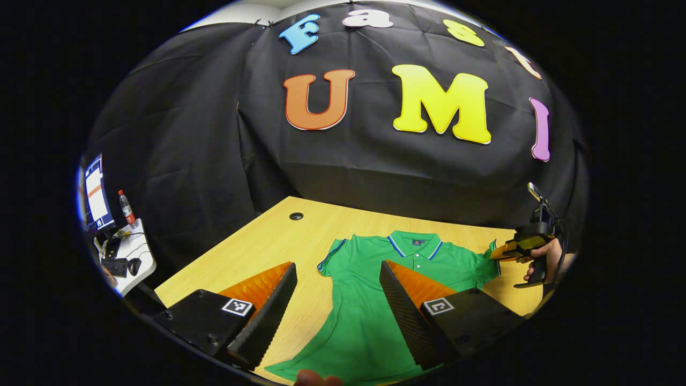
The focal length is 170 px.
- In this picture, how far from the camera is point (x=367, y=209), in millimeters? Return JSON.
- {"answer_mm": 650}
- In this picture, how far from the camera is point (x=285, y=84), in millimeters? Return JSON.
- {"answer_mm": 544}
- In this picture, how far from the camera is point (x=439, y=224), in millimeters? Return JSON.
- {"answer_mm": 538}
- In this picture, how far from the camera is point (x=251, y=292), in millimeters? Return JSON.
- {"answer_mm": 85}
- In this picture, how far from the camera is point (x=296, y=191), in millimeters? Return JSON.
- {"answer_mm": 744}
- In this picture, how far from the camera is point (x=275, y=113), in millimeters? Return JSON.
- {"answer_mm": 600}
